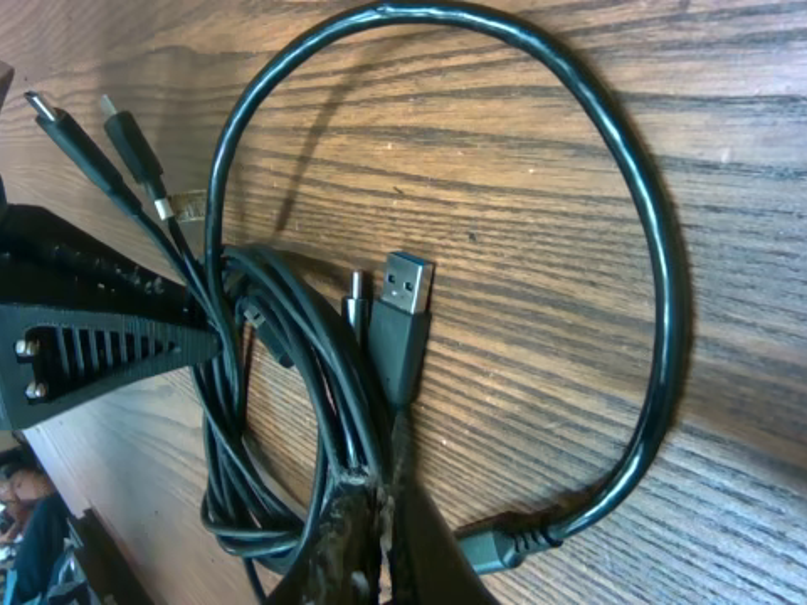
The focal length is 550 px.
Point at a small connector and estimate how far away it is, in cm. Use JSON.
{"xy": [399, 330], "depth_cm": 13.8}
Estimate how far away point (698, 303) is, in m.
0.091
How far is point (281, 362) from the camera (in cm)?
17.6
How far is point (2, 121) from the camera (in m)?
0.463
